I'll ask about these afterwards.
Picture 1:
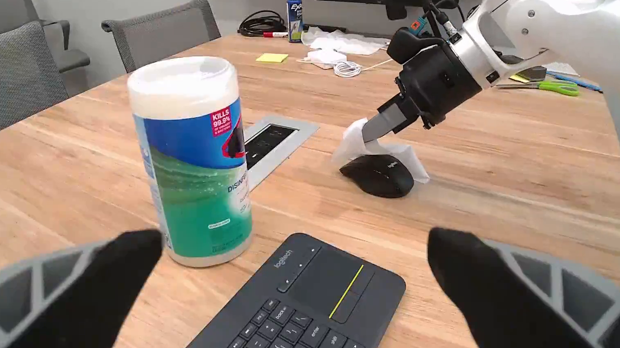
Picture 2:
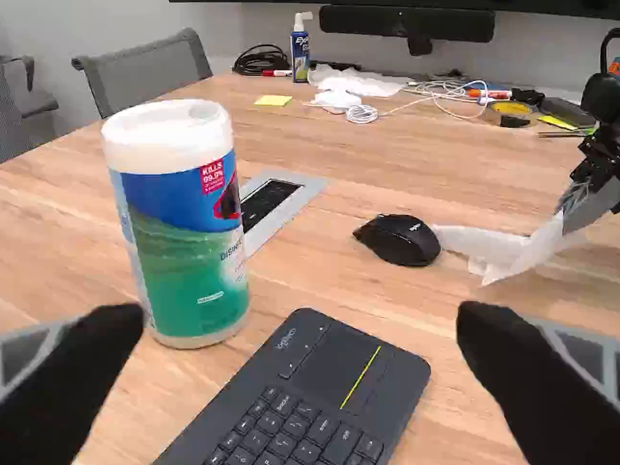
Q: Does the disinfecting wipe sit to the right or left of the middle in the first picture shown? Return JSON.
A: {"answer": "left"}
